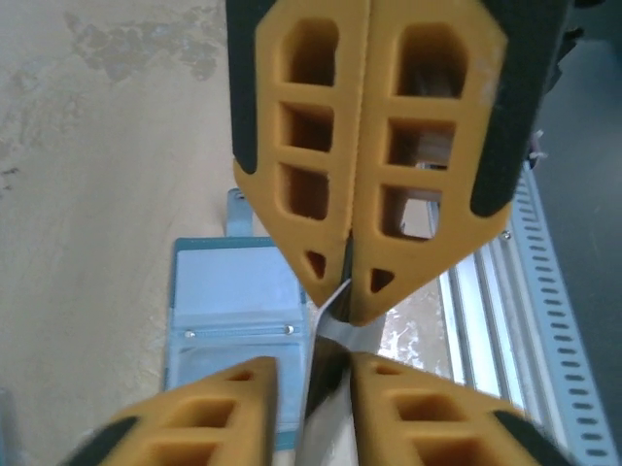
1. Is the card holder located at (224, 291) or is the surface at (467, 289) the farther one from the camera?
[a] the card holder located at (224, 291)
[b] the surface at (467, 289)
b
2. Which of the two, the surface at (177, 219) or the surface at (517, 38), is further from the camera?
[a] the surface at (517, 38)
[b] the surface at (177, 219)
b
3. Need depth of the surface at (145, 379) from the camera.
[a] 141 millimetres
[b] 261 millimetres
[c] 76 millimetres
b
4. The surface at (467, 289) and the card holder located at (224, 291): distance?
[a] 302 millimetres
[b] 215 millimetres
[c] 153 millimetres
b
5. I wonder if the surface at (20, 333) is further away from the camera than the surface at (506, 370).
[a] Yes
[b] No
b
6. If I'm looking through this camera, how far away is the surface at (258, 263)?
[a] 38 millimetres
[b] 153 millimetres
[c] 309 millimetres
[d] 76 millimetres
c
